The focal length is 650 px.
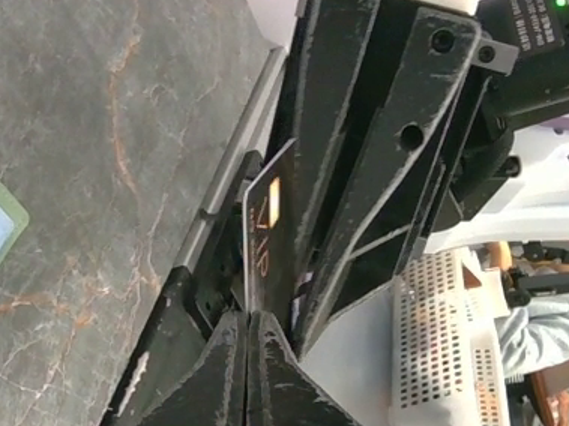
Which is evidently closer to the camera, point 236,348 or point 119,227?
point 236,348

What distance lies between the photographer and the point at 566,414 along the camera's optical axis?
11.260 ft

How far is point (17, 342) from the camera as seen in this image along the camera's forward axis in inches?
11.20

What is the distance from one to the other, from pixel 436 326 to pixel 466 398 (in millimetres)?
125

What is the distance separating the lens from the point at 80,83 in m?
0.377

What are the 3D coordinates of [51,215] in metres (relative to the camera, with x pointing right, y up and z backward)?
(-0.119, -0.001, -0.326)

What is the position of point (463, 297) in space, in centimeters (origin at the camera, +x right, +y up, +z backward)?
(22.5, -10.8, -82.5)

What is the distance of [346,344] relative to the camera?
69.2cm

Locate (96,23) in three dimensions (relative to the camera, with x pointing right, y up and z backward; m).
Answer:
(-0.118, 0.119, -0.408)

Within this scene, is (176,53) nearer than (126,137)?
No

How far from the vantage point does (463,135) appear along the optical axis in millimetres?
250

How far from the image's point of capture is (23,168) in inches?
12.45

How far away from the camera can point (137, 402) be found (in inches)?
13.82

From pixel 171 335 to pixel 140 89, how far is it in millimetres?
166

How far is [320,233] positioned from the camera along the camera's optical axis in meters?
0.211

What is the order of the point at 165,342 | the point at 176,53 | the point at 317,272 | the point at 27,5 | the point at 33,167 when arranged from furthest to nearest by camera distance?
the point at 176,53 → the point at 165,342 → the point at 27,5 → the point at 33,167 → the point at 317,272

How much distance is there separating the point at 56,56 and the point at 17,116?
2.24 inches

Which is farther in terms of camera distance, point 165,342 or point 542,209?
point 542,209

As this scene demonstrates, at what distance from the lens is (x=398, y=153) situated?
21.5 cm

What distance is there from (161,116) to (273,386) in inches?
14.89

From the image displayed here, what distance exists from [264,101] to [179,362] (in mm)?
325

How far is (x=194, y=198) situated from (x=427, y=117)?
276mm

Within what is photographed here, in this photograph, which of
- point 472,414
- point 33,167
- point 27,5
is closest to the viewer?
point 33,167
